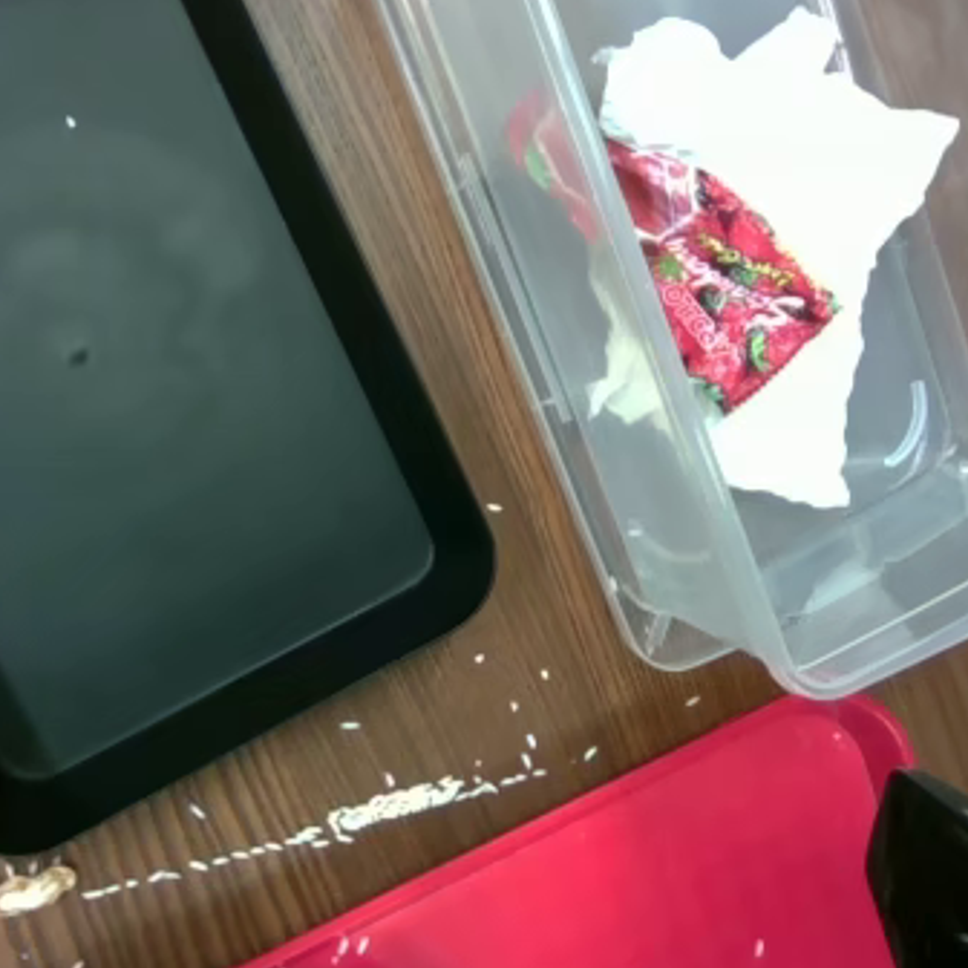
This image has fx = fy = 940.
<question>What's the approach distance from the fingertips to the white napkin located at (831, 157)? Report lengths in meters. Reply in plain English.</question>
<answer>The axial distance from the jaws to the white napkin located at (831, 157) is 0.287 meters.</answer>
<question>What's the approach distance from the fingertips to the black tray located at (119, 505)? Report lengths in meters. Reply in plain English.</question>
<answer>The axial distance from the jaws to the black tray located at (119, 505) is 0.210 meters.</answer>
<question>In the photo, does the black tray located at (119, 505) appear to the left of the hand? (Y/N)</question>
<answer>Y</answer>
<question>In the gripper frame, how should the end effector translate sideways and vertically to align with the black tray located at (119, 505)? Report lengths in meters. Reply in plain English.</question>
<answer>To center the black tray located at (119, 505) on the tool axis, the gripper moves 0.103 meters to the left and 0.072 meters down.</answer>
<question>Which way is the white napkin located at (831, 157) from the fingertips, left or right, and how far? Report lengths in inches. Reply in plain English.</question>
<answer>The off-center distance of the white napkin located at (831, 157) from the gripper centerline is 5.8 inches to the right.</answer>
